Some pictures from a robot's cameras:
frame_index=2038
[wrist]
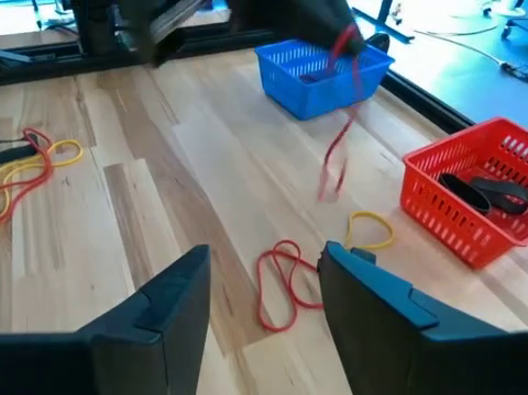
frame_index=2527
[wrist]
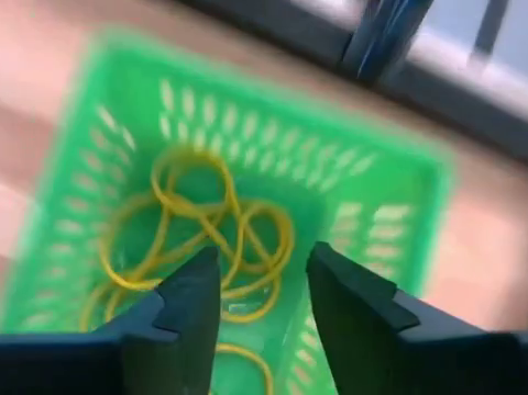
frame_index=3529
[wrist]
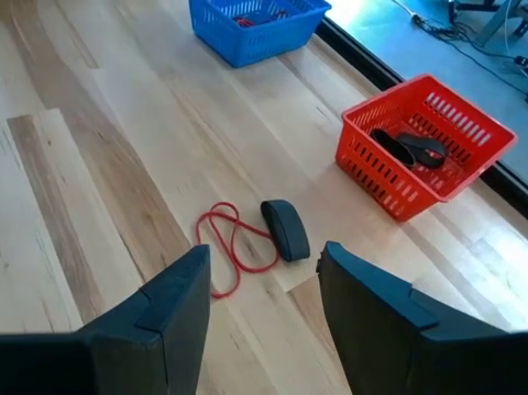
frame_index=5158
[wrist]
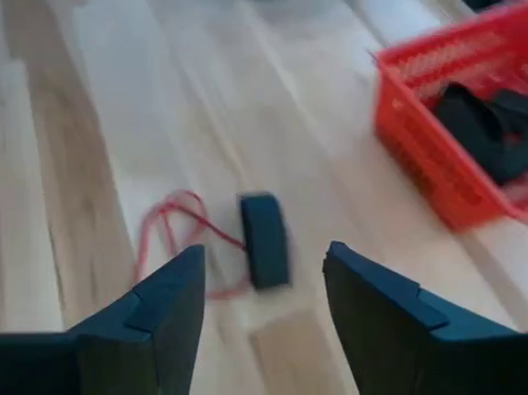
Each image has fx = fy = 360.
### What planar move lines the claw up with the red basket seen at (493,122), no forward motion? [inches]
Jog 5.8 inches right and 0.9 inches up.

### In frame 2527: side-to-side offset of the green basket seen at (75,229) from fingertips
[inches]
That's 2.4 inches left.

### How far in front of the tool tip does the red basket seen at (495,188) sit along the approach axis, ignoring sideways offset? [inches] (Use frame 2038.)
Roughly 9.1 inches.

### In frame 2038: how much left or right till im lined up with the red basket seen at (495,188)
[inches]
9.5 inches right to line up with the red basket seen at (495,188).

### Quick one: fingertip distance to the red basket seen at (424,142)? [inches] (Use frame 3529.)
The red basket seen at (424,142) is 12.7 inches away.

